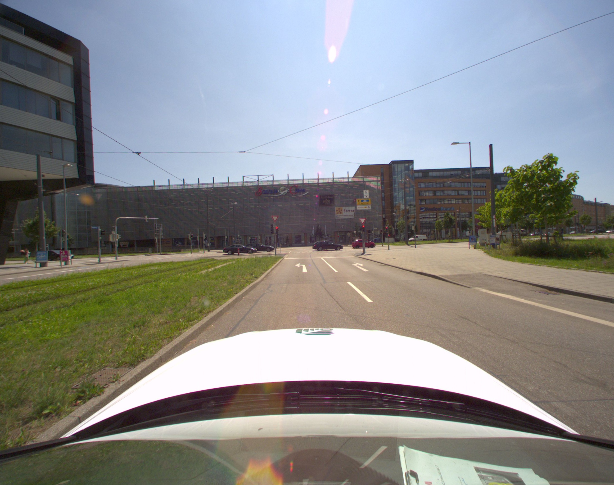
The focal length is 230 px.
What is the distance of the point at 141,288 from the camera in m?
7.15

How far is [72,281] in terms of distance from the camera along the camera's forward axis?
10.4 metres

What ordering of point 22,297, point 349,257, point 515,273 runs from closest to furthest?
point 22,297 → point 515,273 → point 349,257

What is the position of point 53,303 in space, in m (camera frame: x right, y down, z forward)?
(-6.80, 1.62, 6.06)

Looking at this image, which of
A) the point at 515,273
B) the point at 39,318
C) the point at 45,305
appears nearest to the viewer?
the point at 39,318

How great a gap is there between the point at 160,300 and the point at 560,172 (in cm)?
2145

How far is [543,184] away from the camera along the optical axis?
13920 mm

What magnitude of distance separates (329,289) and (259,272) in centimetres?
444

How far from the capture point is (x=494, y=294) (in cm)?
627

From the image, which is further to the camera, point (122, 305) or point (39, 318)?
point (122, 305)

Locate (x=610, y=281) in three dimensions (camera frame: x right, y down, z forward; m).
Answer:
(8.44, 1.14, 6.48)

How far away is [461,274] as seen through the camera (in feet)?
30.6

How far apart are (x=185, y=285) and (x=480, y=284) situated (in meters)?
10.1

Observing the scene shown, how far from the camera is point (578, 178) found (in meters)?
12.9

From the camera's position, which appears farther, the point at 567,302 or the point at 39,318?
the point at 567,302

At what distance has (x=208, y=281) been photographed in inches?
348

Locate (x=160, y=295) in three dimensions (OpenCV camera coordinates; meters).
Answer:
(-4.30, 1.52, 6.54)

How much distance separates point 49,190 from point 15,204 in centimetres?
442

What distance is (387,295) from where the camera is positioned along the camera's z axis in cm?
642

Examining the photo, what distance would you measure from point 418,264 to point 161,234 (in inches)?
1634

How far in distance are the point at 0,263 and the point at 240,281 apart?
3214 cm

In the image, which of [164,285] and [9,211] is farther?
[9,211]

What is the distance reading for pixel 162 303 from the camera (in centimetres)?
564
